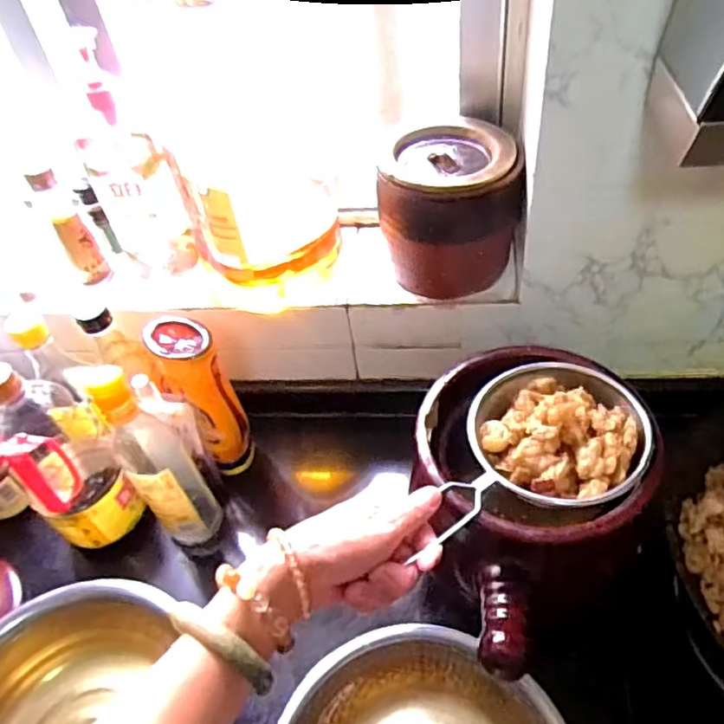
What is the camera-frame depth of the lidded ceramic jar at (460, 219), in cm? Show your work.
Opposite edges: (451, 118), (451, 299)
Real size parallel to the image plane ≈ 19.7 cm
Size in pixels = 299 − 118 = 181 px
Focal length ≈ 610 px
Distance from the camera = focal length × real size ÷ size in pixels = 610 × 19.7 ÷ 181 = 66.4 cm
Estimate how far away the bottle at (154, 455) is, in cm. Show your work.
Opposite edges: (99, 365), (206, 545)
Real size parallel to the image plane ≈ 20.6 cm
Size in pixels = √((206 − 99)² + (545 − 365)²) = 209 px
Distance from the camera = focal length × real size ÷ size in pixels = 610 × 20.6 ÷ 209 = 60.1 cm
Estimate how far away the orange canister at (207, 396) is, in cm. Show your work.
Opposite edges: (166, 315), (238, 474)
Real size parallel to the image plane ≈ 19.0 cm
Size in pixels = √((238 − 166)² + (474 − 315)²) = 175 px
Distance from the camera = focal length × real size ÷ size in pixels = 610 × 19.0 ÷ 175 = 66.2 cm
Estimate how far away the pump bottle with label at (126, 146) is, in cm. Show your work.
Opposite edges: (69, 29), (183, 273)
Real size parallel to the image plane ≈ 28.4 cm
Size in pixels = √((183 − 69)² + (273 − 29)²) = 269 px
Distance from the camera = focal length × real size ÷ size in pixels = 610 × 28.4 ÷ 269 = 64.4 cm
